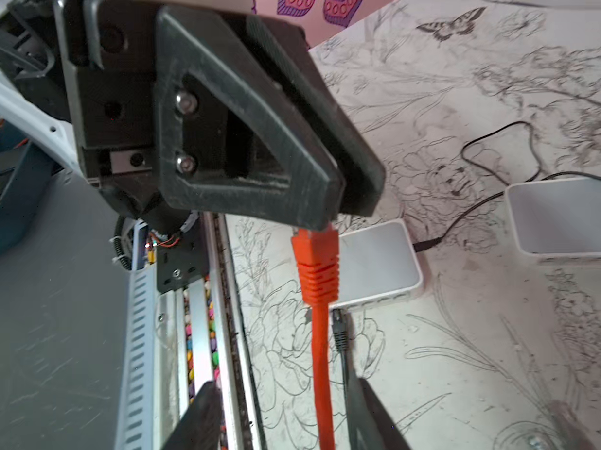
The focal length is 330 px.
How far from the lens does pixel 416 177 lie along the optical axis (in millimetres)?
372

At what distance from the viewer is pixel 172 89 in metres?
0.105

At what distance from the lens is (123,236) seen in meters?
0.474

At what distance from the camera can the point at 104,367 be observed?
1.242ft

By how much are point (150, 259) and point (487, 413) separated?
39.7 centimetres

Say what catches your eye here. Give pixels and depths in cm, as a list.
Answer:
- white switch (378, 260): 31.5 cm
- plug (315, 256): 9.9 cm

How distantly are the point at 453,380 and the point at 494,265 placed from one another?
10.1 centimetres

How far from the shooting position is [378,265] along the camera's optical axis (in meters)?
0.313

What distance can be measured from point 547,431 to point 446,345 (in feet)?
0.246

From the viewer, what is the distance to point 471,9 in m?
0.481

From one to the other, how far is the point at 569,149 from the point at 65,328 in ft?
2.015

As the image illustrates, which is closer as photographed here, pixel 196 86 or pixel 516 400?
pixel 196 86

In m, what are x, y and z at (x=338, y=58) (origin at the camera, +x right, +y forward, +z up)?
(0.060, 0.532, 0.256)

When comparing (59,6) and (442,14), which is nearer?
(59,6)

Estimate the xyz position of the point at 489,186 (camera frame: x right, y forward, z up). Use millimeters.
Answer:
(188, 341, 37)

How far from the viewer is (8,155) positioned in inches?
25.15

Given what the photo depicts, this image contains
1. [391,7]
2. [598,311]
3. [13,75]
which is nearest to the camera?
[13,75]

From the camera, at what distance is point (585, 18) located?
1.326 ft
